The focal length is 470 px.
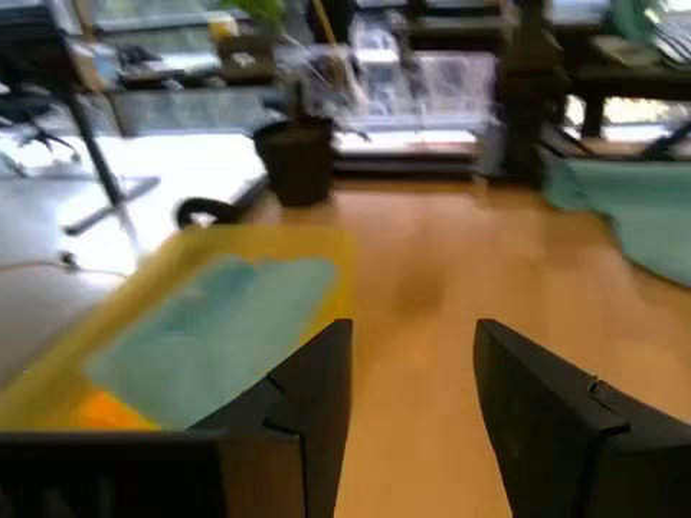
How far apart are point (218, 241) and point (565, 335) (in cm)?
33.0

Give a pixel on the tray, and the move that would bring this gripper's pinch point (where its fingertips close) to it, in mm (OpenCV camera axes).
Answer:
[30,389], offset (-232, 69, 220)

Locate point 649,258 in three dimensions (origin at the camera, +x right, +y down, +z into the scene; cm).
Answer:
(29.9, -0.1, 43.8)

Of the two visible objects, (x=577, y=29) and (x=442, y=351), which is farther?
(x=577, y=29)

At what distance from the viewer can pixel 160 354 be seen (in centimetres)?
29.2

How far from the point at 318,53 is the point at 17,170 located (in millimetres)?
2688

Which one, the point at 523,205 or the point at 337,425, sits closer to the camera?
the point at 337,425

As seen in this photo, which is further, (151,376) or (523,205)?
(523,205)

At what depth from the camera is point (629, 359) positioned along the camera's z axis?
0.348 m

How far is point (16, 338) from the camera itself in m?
1.896

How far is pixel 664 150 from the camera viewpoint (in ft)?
1.835

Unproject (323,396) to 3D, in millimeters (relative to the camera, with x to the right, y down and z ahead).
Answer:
(-3, 21, 70)

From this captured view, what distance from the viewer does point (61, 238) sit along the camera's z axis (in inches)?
103.75

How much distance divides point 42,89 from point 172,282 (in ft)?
7.403

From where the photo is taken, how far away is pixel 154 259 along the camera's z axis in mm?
456

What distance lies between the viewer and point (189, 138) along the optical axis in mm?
3967

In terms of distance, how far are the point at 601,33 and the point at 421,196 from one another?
2.025 feet

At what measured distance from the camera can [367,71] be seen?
304.2 centimetres
